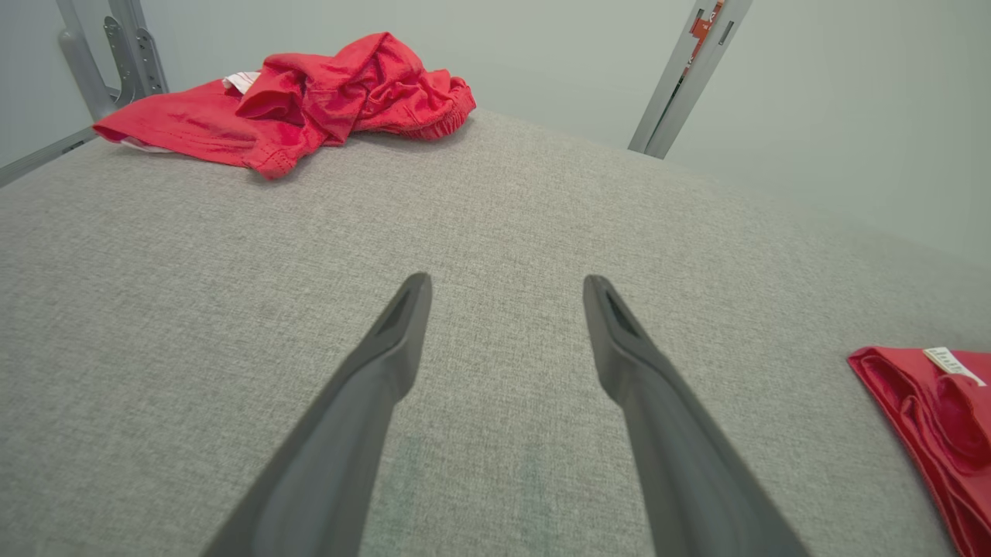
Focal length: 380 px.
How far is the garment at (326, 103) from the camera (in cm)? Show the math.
Real size ≈ 22.3 cm
Endpoints: (147, 147), (449, 73)
Size in pixels = √((449 - 147)² + (147 - 73)²) = 311 px
Distance = focal length × real size / size in pixels = 380 × 22.3 / 311 = 27.2 cm
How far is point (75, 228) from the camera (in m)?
0.185
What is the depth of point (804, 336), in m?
0.234
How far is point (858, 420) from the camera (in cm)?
19.7
